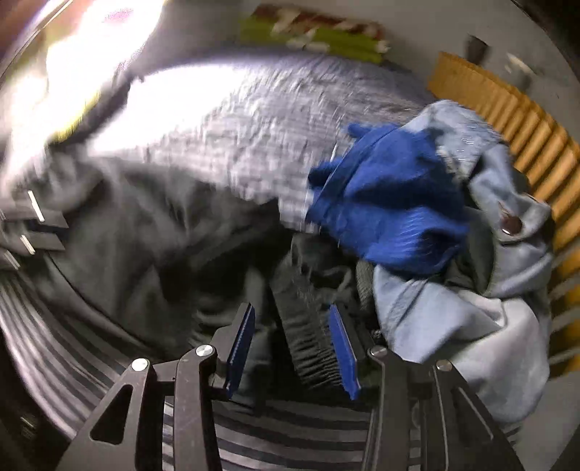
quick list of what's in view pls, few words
dark clothes, blue cloth, light denim garment, striped bedding, slatted wood, gripper fingers
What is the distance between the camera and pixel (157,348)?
Looks like 0.16 m.
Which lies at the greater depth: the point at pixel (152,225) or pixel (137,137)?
The more distant is pixel (137,137).
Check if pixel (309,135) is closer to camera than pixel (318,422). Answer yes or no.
No.
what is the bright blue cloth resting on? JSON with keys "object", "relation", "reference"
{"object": "bright blue cloth", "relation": "on", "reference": "light denim garment"}
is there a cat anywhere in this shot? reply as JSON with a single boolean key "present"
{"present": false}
